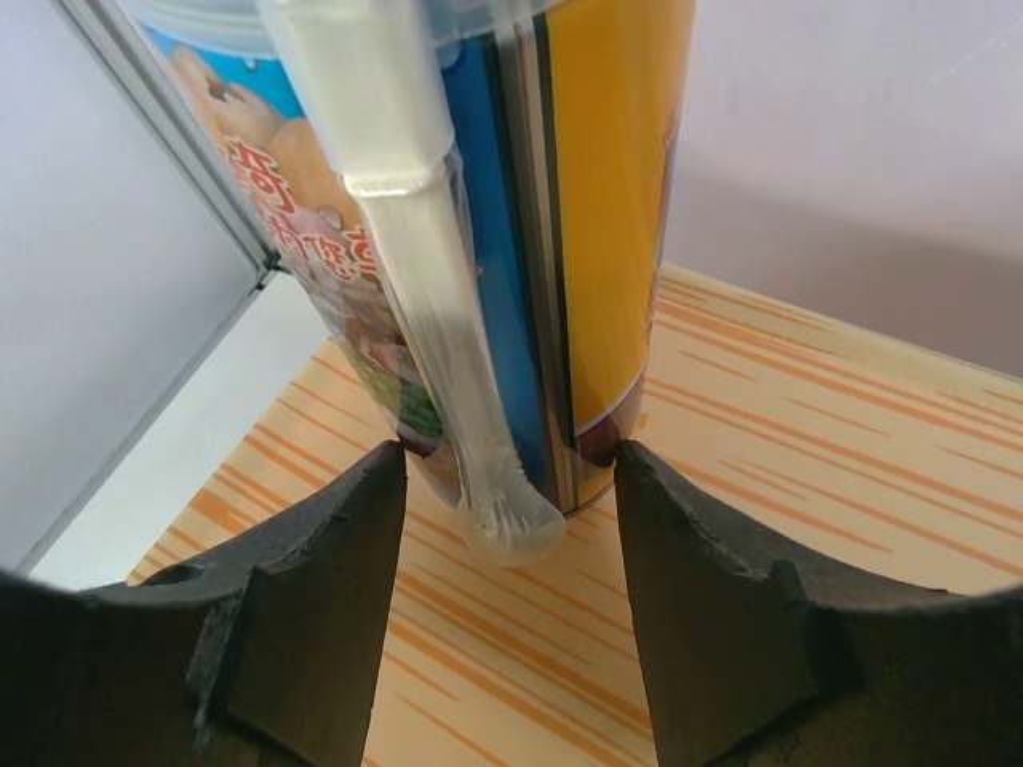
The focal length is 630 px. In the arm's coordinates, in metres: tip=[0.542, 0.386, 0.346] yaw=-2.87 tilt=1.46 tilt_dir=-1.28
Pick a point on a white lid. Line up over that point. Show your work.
White lid: at (218, 24)
Where the gripper would land: (521, 487)
Gap right in the image ≈ -0.008 m
Gap up in the image ≈ -0.008 m (measured in the arm's xy plane; from this camera angle, the point appears above the landing spot)
Image right, in the arm's axes = (cos(yaw), sin(yaw)) = (cos(-2.87), sin(-2.87)) = (-0.963, -0.268)
Image up, in the arm's axes = (-sin(yaw), cos(yaw)) = (0.268, -0.963)
Move = gap right × image right + gap up × image up = -0.008 × (-0.963, -0.268) + (-0.008) × (0.268, -0.963) = (0.006, 0.010) m
Goal = tip + move = (0.542, 0.386) + (0.006, 0.010) = (0.548, 0.396) m
Distance to move = √(0.006² + 0.010²) = 0.012 m
Lined up to begin with (within 0.02 m)? 0.012 < 0.02, so yes
